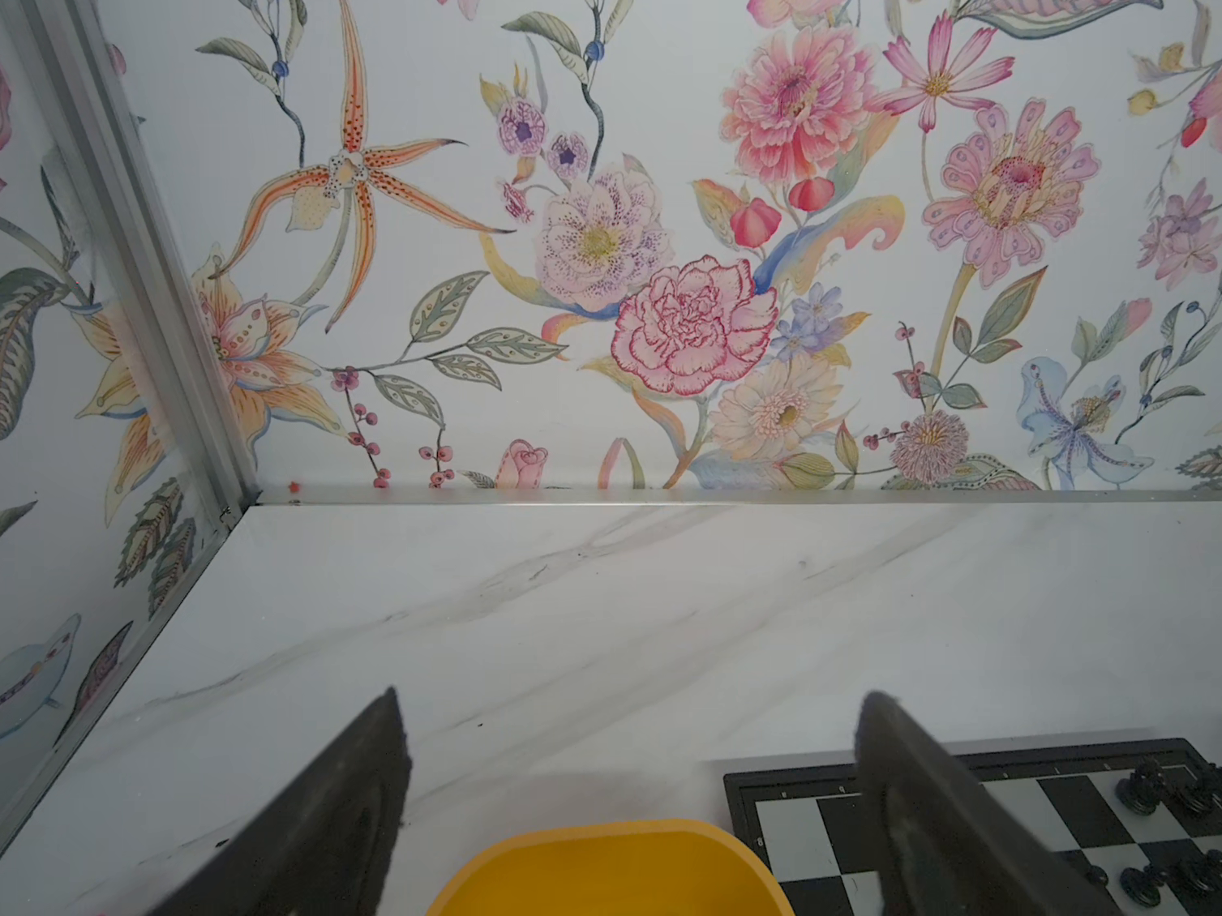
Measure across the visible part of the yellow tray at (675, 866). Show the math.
Physical size: about 13.5 cm
Edge pixels: (463, 867), (765, 867)
Size in pixels = 765 - 463 = 302 px
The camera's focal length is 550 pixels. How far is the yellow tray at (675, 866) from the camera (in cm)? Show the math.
Depth = focal length * physical size / size in pixels = 550 * 13.5 / 302 = 24.6 cm
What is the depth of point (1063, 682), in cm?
41.5
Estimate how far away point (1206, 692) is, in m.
0.417
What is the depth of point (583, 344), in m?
0.519
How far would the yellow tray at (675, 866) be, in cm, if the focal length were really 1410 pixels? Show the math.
Depth = focal length * physical size / size in pixels = 1410 * 13.5 / 302 = 63.0 cm
